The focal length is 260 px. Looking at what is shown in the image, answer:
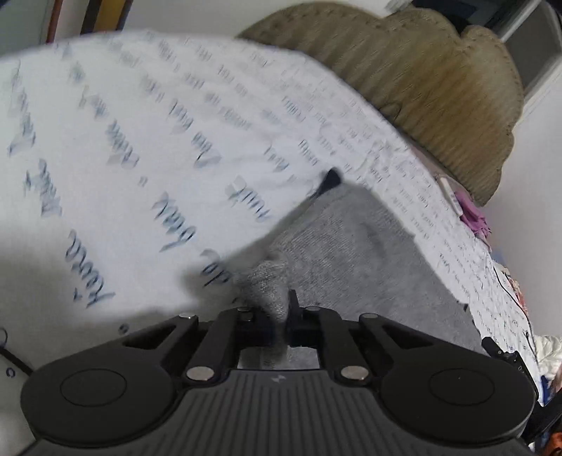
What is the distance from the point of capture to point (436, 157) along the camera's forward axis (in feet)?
4.020

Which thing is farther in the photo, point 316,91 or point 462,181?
point 462,181

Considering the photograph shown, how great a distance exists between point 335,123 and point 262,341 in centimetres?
40.8

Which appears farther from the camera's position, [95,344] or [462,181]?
[462,181]

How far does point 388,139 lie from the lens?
570 mm

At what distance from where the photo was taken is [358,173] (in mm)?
341

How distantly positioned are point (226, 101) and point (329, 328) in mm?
253

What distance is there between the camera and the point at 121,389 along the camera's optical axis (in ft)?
0.155

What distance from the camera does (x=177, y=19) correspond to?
578 millimetres

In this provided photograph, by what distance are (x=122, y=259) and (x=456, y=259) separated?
1.705ft

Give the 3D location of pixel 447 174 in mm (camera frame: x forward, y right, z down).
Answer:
(1241, 971, -333)

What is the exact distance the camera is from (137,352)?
6.3 centimetres

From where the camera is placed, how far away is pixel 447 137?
3.623ft

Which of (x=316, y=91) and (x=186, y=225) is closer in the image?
(x=186, y=225)

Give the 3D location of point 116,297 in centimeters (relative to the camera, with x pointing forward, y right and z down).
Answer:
(11.1, -8.0, 3.3)

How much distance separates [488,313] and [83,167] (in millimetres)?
662

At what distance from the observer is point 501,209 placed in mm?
1572

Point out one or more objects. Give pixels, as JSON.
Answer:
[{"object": "grey knit sweater", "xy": [351, 253]}]
